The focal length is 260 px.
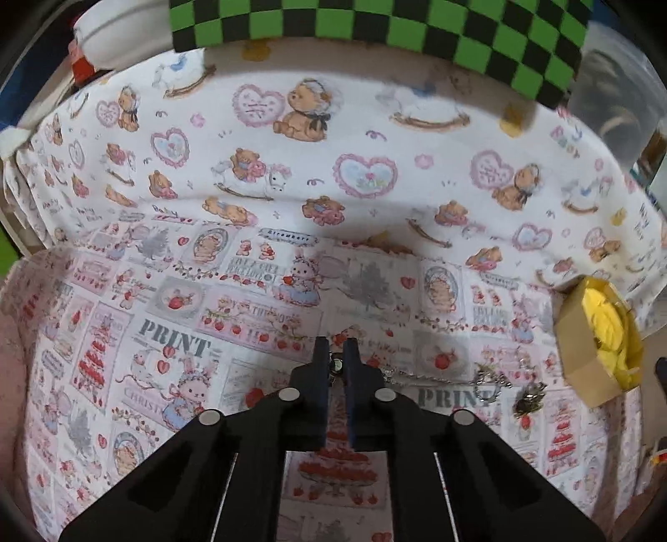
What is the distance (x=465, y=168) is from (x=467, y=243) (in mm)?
63

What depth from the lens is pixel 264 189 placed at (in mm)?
156

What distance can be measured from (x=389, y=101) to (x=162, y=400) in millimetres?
195

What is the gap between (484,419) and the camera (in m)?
0.119

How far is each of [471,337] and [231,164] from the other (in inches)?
7.59

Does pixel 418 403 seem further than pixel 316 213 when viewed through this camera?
No

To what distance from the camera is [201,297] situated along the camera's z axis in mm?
149

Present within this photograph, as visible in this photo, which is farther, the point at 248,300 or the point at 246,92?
the point at 248,300

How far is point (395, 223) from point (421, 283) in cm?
4.6

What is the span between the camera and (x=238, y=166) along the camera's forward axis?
14.2 cm

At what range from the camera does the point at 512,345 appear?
0.151m

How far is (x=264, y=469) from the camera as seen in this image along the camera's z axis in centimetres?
4.9

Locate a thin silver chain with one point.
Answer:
[429, 377]

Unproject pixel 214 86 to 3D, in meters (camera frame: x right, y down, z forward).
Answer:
(-0.062, -0.102, 0.096)

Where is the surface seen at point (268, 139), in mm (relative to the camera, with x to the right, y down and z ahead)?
(-35, -77, 124)

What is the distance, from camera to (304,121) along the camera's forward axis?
0.374 ft

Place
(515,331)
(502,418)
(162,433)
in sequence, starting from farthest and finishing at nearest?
(515,331) → (502,418) → (162,433)

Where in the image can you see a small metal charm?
[334,366]

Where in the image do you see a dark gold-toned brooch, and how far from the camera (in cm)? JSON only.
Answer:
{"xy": [529, 398], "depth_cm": 12.6}

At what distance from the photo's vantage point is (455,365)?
5.56 inches
